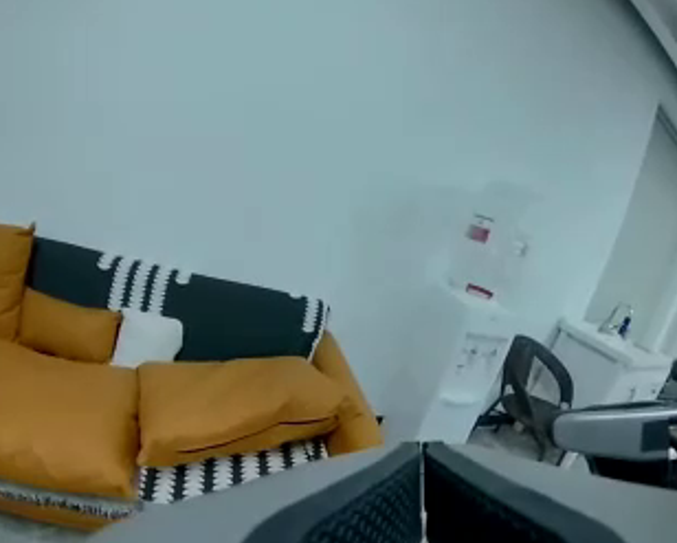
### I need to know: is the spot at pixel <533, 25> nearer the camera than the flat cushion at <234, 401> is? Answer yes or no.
No

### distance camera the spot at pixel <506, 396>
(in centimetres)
~137.0 centimetres

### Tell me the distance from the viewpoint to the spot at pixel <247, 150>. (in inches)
~44.0 inches

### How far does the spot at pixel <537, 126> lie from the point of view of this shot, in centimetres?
~130.4 centimetres

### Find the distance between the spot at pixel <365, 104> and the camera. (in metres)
~1.145 metres

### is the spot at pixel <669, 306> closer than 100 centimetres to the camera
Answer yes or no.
No

